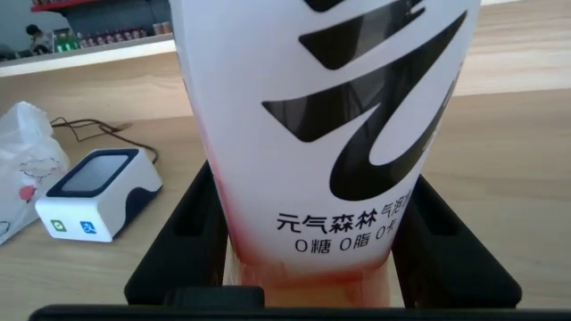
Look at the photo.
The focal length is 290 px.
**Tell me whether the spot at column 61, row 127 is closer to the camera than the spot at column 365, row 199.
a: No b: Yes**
a

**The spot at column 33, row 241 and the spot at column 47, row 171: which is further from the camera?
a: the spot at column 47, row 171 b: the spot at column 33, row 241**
a

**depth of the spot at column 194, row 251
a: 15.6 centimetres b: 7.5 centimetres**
b

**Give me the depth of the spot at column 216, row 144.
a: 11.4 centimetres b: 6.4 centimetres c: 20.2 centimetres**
b

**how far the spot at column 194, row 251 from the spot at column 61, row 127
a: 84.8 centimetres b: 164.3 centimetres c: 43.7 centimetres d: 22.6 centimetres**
a

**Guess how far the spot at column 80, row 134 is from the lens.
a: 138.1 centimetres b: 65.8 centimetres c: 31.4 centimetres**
b

